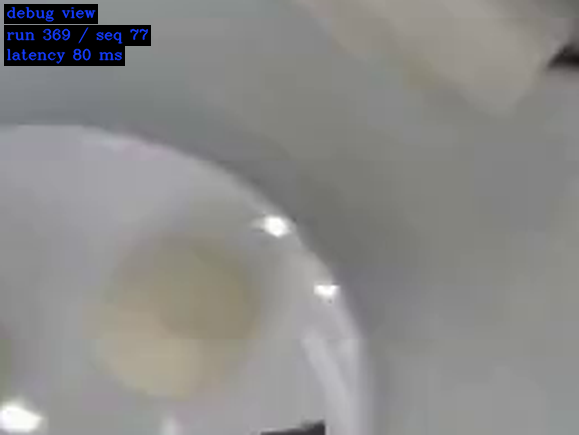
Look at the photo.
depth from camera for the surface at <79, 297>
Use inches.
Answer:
Roughly 15.8 inches
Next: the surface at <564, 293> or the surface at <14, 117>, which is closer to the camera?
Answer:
The surface at <14, 117>
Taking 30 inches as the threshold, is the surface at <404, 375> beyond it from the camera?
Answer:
No
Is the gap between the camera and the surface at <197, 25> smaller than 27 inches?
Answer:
Yes
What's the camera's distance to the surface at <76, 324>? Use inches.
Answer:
Roughly 15.9 inches
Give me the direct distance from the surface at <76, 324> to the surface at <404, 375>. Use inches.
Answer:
Roughly 7.6 inches
